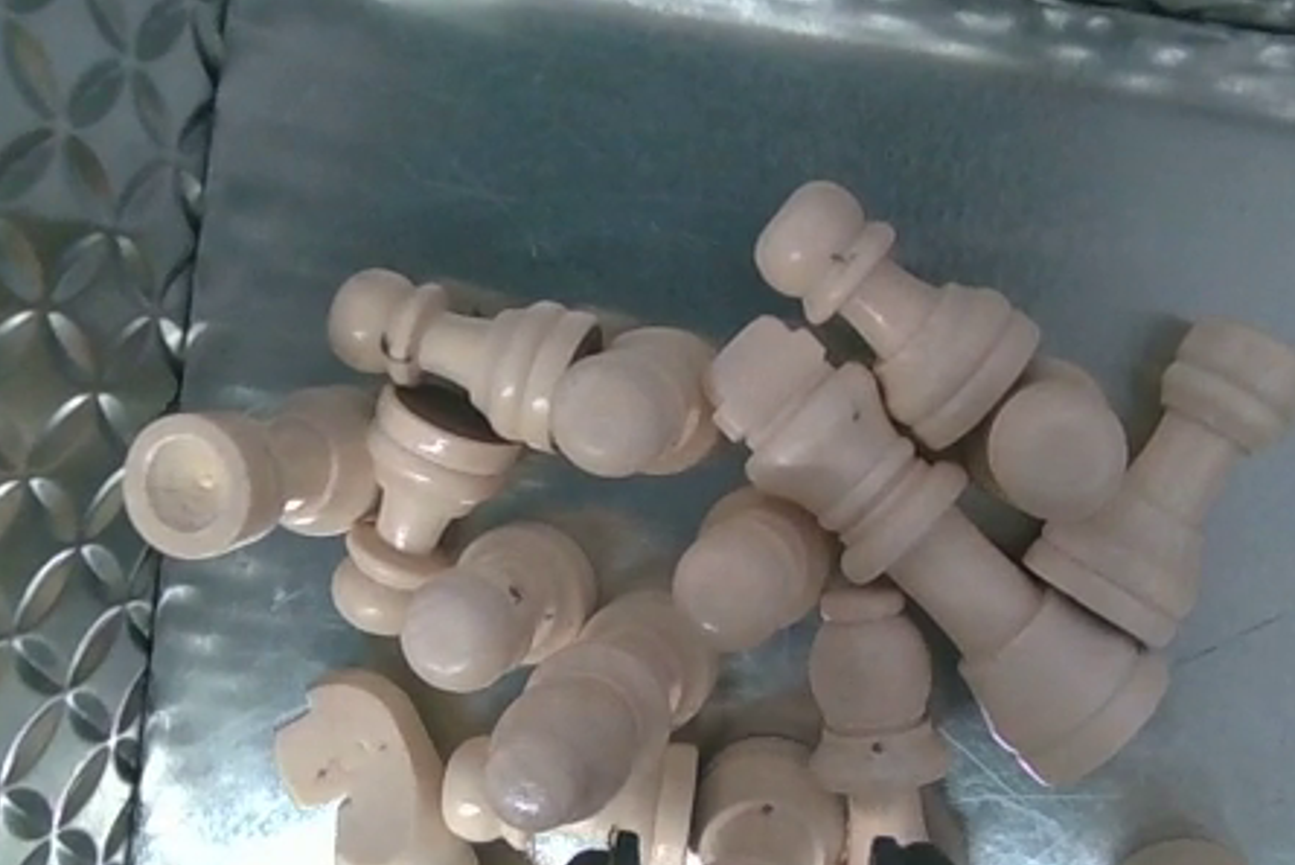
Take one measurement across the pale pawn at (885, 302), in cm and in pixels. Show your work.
Actual span: about 2.7 cm
Endpoints: (780, 212), (998, 400)
Span in pixels = sqrt((998 - 780)^2 + (400 - 212)^2) = 288 px
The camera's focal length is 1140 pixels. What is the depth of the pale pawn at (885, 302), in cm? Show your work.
Depth = focal length * actual span / span in pixels = 1140 * 2.7 / 288 = 10.7 cm
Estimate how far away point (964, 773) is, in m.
0.128
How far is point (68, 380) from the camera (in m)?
0.118
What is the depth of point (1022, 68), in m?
0.118
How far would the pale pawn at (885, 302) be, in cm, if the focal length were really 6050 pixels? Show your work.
Depth = focal length * actual span / span in pixels = 6050 * 2.7 / 288 = 56.7 cm
